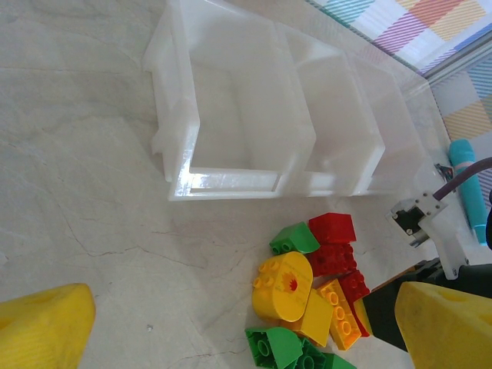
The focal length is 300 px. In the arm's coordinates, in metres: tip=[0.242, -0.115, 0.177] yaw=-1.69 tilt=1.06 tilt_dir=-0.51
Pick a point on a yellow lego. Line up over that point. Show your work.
Yellow lego: pixel (282, 284)
Spot straight below the gripper: (114, 323)
Offset right in the picture ≈ 0.127 m
Offset up in the picture ≈ 0.034 m
Picture right, in the arm's axes = (cos(yaw), sin(yaw)) = (cos(-1.69), sin(-1.69)) = (-0.119, -0.993)
Picture up, in the arm's axes = (-sin(yaw), cos(yaw)) = (0.993, -0.119)
Move = offset right * picture right + offset up * picture up = 0.127 * (-0.119, -0.993) + 0.034 * (0.993, -0.119) = (0.019, -0.130) m
Goal = tip + move = (0.242, -0.115) + (0.019, -0.130) = (0.261, -0.245) m
Length of the move = sqrt(0.019^2 + (-0.130)^2) = 0.131 m
Lined up to begin with (within 0.02 m)? 0.131 >= 0.02, so no
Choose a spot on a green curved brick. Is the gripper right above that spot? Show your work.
Green curved brick: pixel (296, 237)
Spot straight below the gripper: (114, 323)
Offset right in the picture ≈ 0.147 m
Offset up in the picture ≈ 0.079 m
Picture right, in the arm's axes = (cos(yaw), sin(yaw)) = (cos(-1.69), sin(-1.69)) = (-0.119, -0.993)
Picture up, in the arm's axes = (-sin(yaw), cos(yaw)) = (0.993, -0.119)
Move = offset right * picture right + offset up * picture up = 0.147 * (-0.119, -0.993) + 0.079 * (0.993, -0.119) = (0.061, -0.155) m
Goal = tip + move = (0.242, -0.115) + (0.061, -0.155) = (0.303, -0.270) m
Length of the move = sqrt(0.061^2 + (-0.155)^2) = 0.167 m
Lined up (within 0.02 m)? 0.167 >= 0.02, so no
